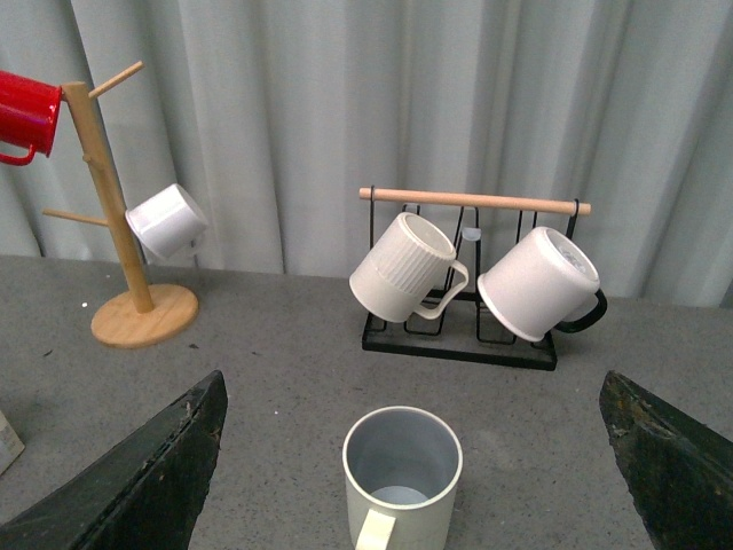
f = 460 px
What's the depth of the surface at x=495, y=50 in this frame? 53.0 centimeters or so.
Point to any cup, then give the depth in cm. x=400, y=482, 38.9 centimeters
